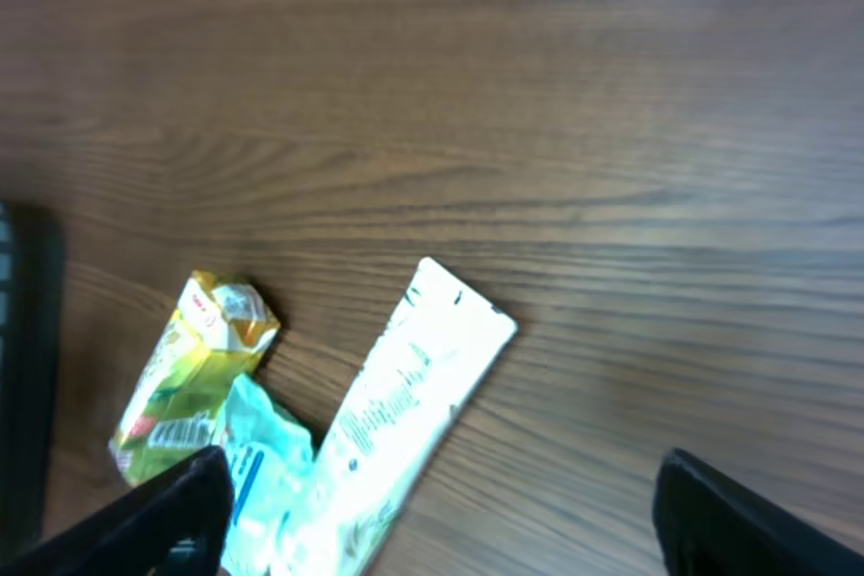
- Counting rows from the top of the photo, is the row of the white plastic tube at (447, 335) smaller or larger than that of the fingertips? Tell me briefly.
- The row number is smaller for the white plastic tube at (447, 335).
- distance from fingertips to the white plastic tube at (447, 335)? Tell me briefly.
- Looks like 6.3 inches.
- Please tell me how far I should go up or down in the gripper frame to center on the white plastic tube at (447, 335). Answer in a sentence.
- The TCP, moving up or down in gripper coordinates to center on the white plastic tube at (447, 335), needs to go 2.2 inches down.
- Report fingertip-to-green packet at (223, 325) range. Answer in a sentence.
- That's about 9.1 inches.
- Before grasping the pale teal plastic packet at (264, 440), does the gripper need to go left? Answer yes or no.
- Yes
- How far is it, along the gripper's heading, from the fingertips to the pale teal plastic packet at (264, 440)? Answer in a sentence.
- The pale teal plastic packet at (264, 440) is 6.6 inches ahead.
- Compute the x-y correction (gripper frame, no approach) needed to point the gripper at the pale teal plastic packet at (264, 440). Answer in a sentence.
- The alignment correction needed for the pale teal plastic packet at (264, 440) in the end effector's frame is 4.1 inches to the left and 5.4 inches down.
